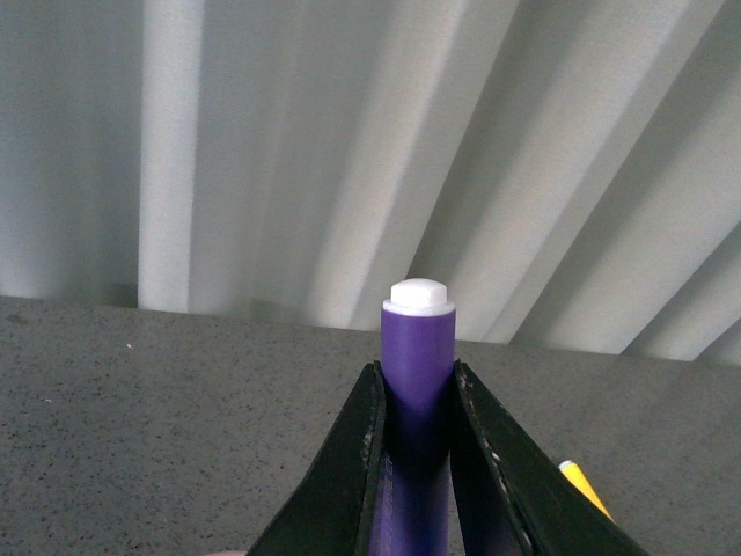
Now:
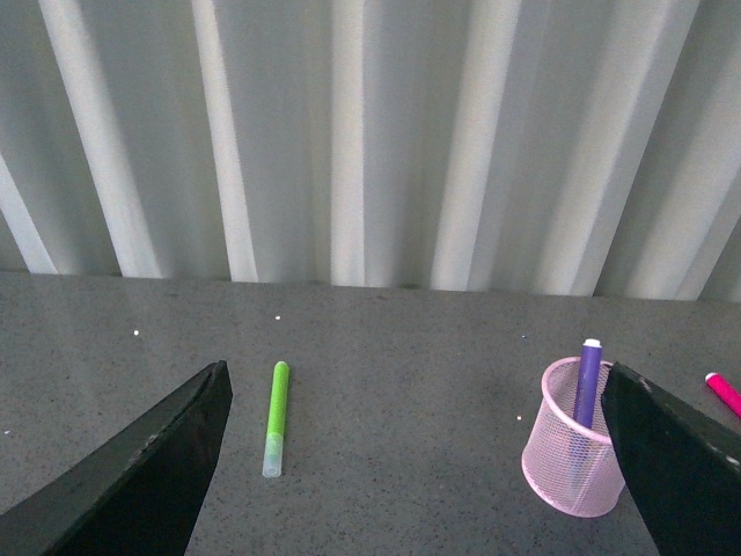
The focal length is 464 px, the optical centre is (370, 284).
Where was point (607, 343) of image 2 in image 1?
hidden
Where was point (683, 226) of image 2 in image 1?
[503, 251]
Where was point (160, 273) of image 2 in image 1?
out of view
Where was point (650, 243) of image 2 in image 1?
[461, 267]
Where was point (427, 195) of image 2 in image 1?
[110, 148]
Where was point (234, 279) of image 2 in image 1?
out of view
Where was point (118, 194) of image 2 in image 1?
out of view
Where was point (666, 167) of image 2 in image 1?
[490, 163]
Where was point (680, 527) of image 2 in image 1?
on the gripper
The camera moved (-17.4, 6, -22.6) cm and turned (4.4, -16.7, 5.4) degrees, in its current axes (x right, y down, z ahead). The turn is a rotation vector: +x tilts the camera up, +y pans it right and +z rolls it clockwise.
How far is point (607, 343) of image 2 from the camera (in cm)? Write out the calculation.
Match in image 1: hidden, so can't triangulate
Depth by eye ≈ 58.2 cm
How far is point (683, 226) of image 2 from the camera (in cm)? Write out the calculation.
Match in image 1: (503, 251)
Lens distortion: small
With the camera's turn undone = (503, 251) rotated by (-4.4, 16.7, -5.4) degrees = (664, 264)
Shift in y = 264 − 226 = 38 px
Pixels from centre = 264 − 284 = -20 px
Depth = (focal length × move down − pixels from centre × move ahead) ÷ shift = (464 × 6 − (-20) × (-22.6)) ÷ 38 = (2784 − 452) ÷ 38 = 2332 ÷ 38 = 61.4 cm
